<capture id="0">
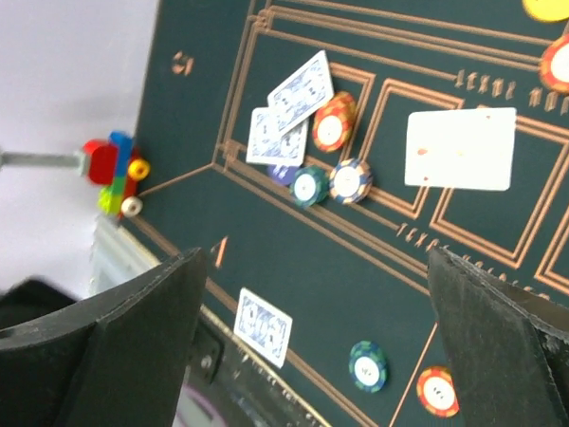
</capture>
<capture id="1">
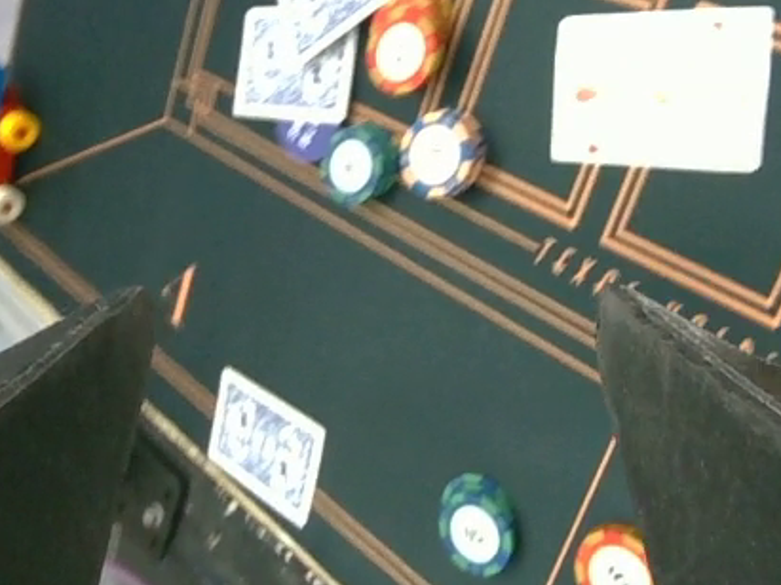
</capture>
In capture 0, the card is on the right.
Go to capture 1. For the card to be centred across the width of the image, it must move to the left.
